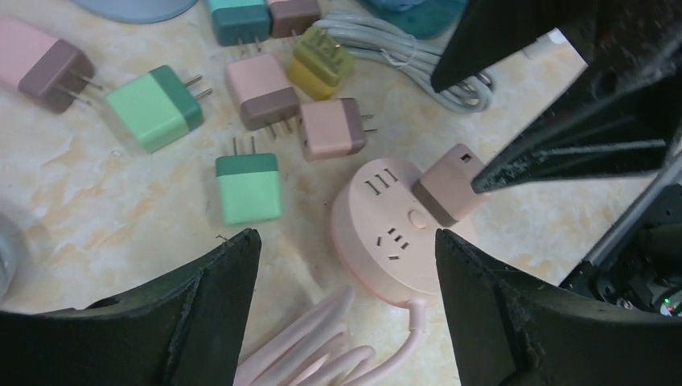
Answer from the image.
Q: Tell me the distance from the camera to the point at (50, 275). (Unit: centimeters)
A: About 20.7 centimetres
Q: The point at (102, 89) or the point at (441, 312), which one's closer?
A: The point at (102, 89)
Q: The point at (178, 277) — depth, in centimeters?
A: About 9.2 centimetres
Q: How much distance separates the camera from the point at (80, 54), in centimeters?
A: About 21.8 centimetres
Q: Estimate the real-world distance between the point at (441, 312) and the point at (178, 277). (Unit: centimeters)
A: About 24.1 centimetres
Q: In three-dimensional space, how far apart are the point at (80, 54) and the point at (50, 275), in centimeters?
A: About 13.9 centimetres
Q: What is the depth value of the point at (531, 55), in centimeters?
A: About 38.2 centimetres
Q: How far would I have to move to get from the point at (531, 55) to the point at (561, 71) in a straight line, in centimeters?
A: About 4.8 centimetres
